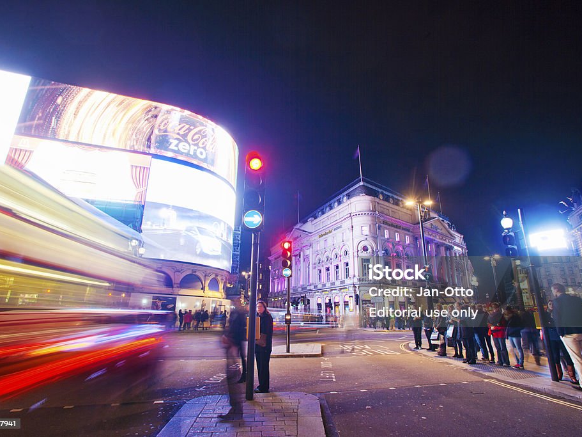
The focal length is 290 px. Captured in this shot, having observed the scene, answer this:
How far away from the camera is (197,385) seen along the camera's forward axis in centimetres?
682

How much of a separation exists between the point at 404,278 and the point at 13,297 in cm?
5493

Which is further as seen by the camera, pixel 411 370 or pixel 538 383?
pixel 411 370

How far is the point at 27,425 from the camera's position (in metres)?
4.21

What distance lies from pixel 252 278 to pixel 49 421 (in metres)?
3.59

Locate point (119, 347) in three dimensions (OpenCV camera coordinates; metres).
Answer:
(-6.87, 5.18, 11.74)

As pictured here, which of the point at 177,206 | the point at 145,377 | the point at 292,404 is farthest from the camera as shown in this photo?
the point at 177,206

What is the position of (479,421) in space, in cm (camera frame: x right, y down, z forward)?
(286, 308, 436)

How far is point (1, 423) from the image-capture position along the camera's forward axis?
4.29 meters

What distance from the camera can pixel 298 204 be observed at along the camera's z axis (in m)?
62.8

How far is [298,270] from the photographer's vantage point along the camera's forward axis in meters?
65.0

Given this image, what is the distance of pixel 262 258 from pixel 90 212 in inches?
491

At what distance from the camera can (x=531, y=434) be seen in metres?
3.88

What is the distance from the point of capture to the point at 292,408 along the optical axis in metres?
4.55

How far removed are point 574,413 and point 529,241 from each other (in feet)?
14.5

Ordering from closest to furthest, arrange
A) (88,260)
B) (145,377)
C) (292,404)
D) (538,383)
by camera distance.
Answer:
(292,404), (538,383), (145,377), (88,260)

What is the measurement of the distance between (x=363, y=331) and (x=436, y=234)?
43497 mm

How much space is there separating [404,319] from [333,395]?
29613mm

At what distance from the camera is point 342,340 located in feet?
60.1

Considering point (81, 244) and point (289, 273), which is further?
point (289, 273)

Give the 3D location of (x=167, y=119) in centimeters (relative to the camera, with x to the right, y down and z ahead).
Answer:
(-1589, -1274, 3779)

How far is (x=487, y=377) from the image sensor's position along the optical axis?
7.42 meters

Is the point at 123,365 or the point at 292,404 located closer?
the point at 292,404
